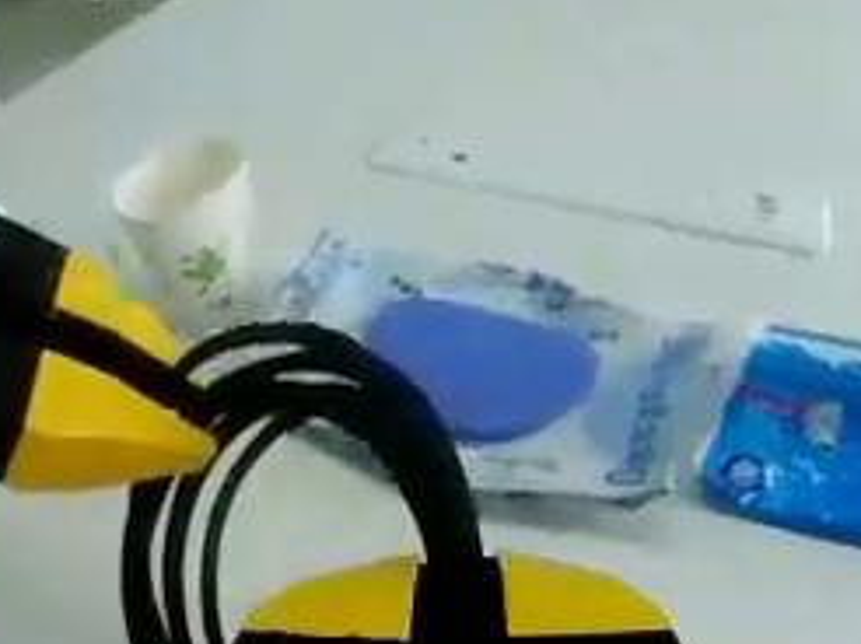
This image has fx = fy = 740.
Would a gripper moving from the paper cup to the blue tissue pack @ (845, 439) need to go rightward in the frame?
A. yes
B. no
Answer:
A
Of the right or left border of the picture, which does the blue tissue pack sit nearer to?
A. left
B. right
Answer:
B
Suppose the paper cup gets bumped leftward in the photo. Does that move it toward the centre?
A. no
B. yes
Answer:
A
